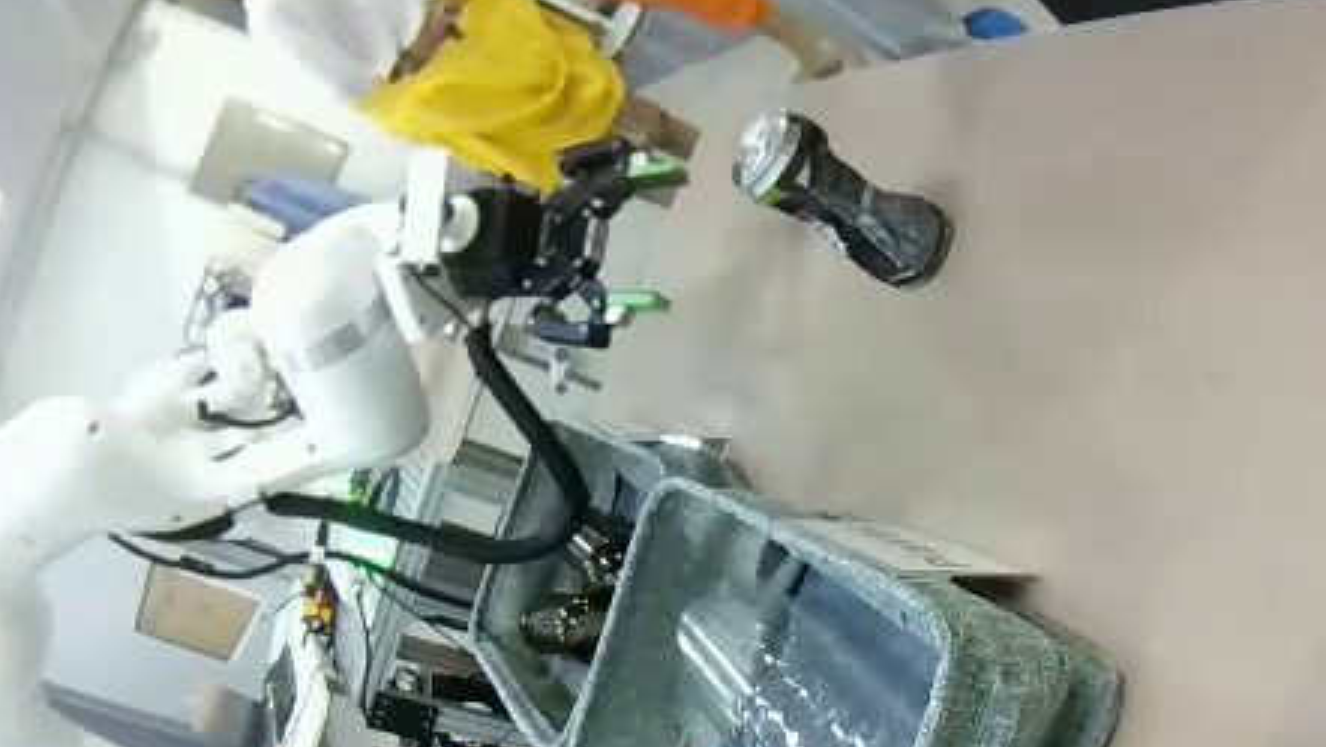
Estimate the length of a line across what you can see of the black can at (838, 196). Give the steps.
True size ≈ 13.9 cm
Edges: (746, 136), (939, 262)
Apparent size = √((939 − 746)² + (262 − 136)²) = 230 px
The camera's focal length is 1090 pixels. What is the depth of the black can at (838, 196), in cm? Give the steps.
Distance from the camera = focal length × true size / apparent size = 1090 × 13.9 / 230 = 65.9 cm
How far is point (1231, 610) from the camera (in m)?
0.404
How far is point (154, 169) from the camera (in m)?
4.584
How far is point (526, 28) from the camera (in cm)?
235.8
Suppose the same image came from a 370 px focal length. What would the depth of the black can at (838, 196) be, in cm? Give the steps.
Distance from the camera = focal length × true size / apparent size = 370 × 13.9 / 230 = 22.4 cm
